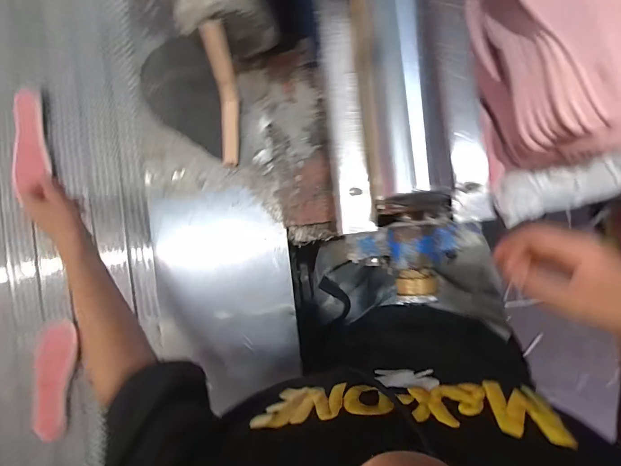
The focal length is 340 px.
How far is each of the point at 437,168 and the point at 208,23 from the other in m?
0.404

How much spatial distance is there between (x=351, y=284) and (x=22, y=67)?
79.1 cm

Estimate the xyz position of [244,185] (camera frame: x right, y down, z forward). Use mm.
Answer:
(-118, -84, 612)

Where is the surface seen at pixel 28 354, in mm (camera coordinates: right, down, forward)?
(-581, 250, 707)

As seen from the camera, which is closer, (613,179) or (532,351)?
(613,179)

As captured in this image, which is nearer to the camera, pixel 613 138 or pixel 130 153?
pixel 613 138

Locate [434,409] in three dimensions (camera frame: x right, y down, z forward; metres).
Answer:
(0.100, 0.141, 0.275)

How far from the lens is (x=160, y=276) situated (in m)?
0.640

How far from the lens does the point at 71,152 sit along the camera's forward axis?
2.221 ft

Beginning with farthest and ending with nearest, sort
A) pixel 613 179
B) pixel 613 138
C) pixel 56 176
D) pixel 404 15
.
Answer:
1. pixel 56 176
2. pixel 613 179
3. pixel 613 138
4. pixel 404 15

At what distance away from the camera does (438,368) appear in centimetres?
54.2

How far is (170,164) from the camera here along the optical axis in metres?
0.624

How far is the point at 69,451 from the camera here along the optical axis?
669 mm

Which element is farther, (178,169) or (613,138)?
(178,169)

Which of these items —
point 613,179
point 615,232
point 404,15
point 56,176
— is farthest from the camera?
point 615,232

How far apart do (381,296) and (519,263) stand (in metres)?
0.337

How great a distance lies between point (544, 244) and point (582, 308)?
0.064 meters

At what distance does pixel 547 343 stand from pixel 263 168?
1.209 m

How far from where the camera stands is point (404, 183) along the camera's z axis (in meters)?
0.238

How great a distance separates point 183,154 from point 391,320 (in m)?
0.472

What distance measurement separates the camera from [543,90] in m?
0.393

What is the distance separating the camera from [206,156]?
63.8 cm

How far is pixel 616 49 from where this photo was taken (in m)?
0.393
